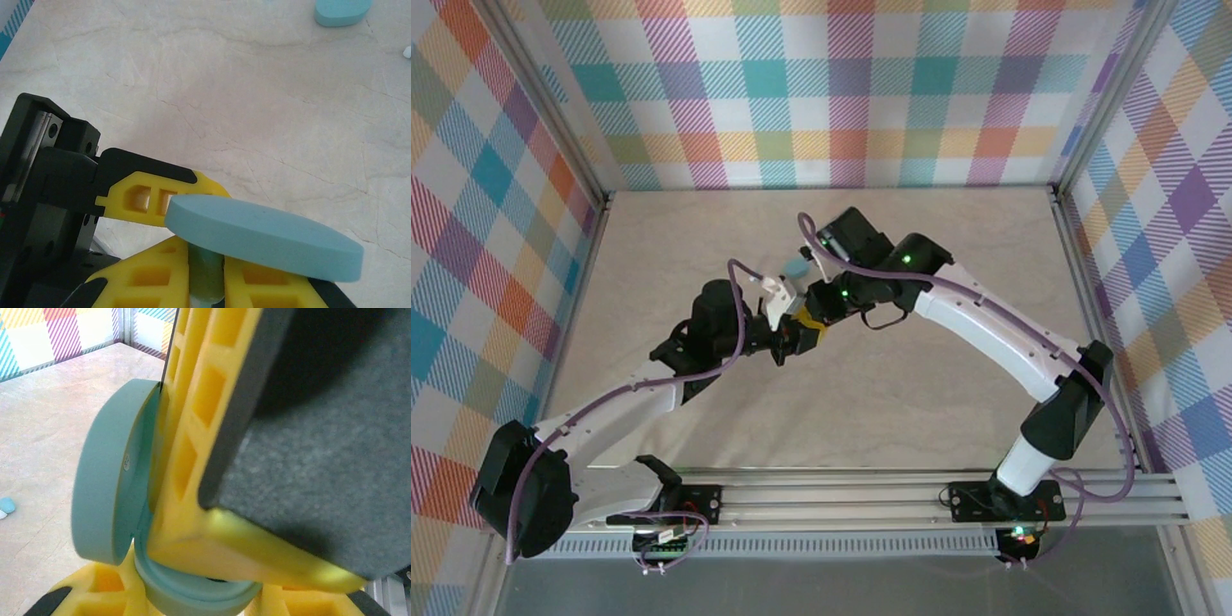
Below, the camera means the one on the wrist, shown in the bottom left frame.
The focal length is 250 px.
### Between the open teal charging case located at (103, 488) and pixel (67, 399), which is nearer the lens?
Looks like the open teal charging case located at (103, 488).

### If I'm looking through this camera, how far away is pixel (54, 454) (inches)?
Approximately 15.2 inches.

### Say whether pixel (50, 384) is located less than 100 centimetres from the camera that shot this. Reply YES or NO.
YES.

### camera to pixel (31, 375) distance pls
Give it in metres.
Around 0.527 metres.

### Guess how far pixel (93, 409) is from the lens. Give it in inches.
19.1 inches from the camera.

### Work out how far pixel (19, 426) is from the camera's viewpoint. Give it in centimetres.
Roughly 41.5 centimetres from the viewpoint.

